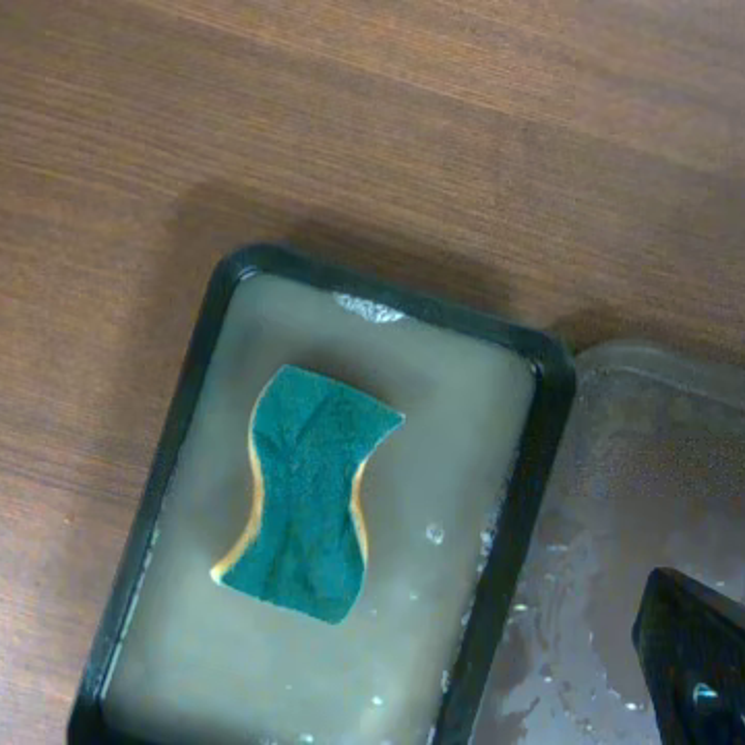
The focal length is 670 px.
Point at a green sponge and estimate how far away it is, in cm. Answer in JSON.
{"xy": [294, 561], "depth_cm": 32.7}
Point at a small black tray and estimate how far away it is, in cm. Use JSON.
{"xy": [261, 259], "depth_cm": 36.0}
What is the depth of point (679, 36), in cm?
39.0
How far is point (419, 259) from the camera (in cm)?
37.6
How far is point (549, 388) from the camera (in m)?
0.363
